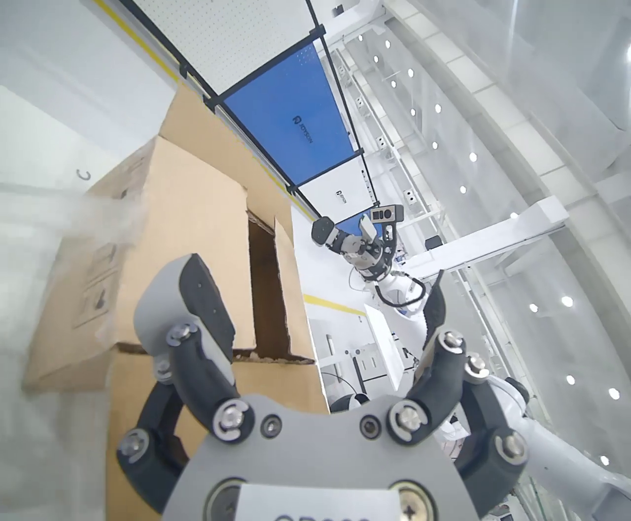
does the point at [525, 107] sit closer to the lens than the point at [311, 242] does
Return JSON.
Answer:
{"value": false}
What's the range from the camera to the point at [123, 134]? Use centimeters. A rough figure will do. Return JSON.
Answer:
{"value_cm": 112}
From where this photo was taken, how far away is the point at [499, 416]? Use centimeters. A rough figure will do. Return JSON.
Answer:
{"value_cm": 7}
